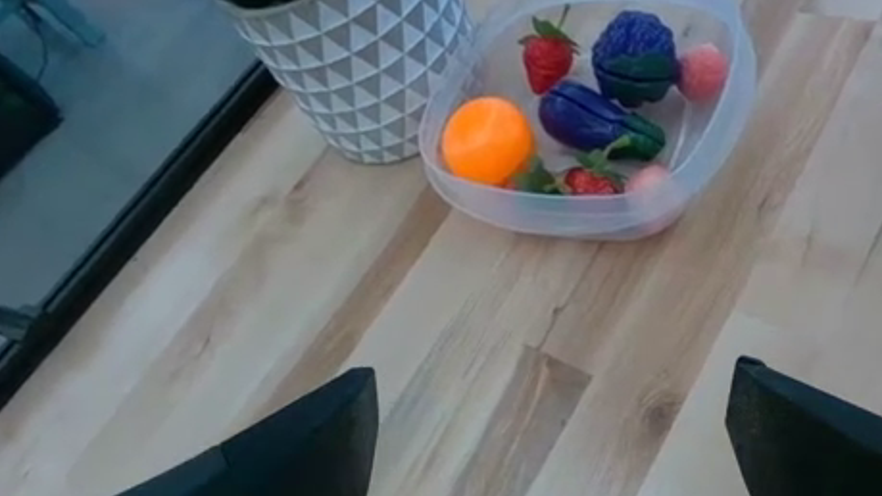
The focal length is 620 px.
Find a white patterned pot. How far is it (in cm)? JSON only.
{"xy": [354, 45], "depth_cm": 34.5}
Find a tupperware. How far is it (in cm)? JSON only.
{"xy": [696, 6], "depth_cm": 33.7}
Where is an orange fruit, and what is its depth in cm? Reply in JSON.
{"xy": [487, 135], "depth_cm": 33.8}
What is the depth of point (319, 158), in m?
0.454
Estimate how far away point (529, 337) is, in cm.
32.7
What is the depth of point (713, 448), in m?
0.271
